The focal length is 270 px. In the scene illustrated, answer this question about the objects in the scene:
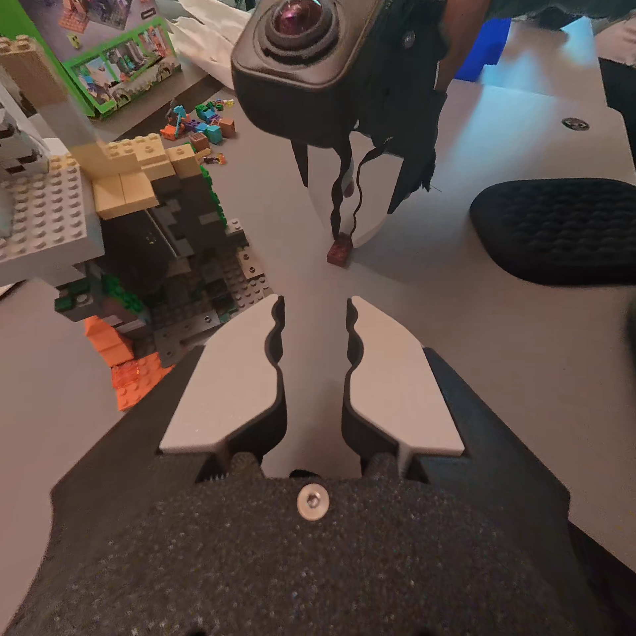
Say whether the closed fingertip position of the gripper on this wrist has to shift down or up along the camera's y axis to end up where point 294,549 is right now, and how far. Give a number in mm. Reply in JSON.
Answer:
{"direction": "down", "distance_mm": 47}

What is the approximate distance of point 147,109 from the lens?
38.2cm

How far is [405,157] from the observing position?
0.164 meters

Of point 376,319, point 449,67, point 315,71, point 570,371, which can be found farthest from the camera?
point 570,371

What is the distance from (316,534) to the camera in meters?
0.045

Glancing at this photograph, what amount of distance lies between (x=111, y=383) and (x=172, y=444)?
0.175 meters

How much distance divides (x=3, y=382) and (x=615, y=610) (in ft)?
1.247

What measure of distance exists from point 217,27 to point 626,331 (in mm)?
648

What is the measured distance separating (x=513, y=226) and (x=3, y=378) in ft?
1.417

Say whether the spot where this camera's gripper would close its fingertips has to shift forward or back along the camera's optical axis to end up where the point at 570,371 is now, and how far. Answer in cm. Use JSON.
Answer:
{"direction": "forward", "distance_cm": 5.6}

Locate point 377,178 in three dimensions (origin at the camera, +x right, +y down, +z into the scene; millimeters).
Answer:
(40, -95, 181)

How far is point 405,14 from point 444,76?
6.0 cm

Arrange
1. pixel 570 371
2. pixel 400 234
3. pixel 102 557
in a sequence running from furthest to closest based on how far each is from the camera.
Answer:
pixel 400 234
pixel 570 371
pixel 102 557

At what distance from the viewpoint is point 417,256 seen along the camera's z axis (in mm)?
254

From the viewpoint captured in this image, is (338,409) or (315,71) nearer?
(315,71)

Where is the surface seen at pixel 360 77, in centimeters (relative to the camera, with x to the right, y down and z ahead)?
(1.3, -7.3, 8.1)

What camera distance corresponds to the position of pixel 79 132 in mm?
147

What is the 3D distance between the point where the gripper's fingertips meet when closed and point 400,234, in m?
0.167

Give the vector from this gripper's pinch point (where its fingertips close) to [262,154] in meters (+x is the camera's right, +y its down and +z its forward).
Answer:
(-0.067, -0.194, 0.188)

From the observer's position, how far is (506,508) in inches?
2.06

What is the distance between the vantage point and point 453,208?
28.7 cm

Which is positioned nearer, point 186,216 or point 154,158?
point 154,158

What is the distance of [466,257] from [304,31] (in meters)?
0.233

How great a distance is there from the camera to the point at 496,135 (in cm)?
35.7

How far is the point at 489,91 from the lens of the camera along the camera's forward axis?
1.377 feet

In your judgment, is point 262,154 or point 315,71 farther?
point 262,154

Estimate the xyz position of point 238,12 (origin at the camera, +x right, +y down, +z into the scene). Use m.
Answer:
(-0.118, -0.449, 0.392)
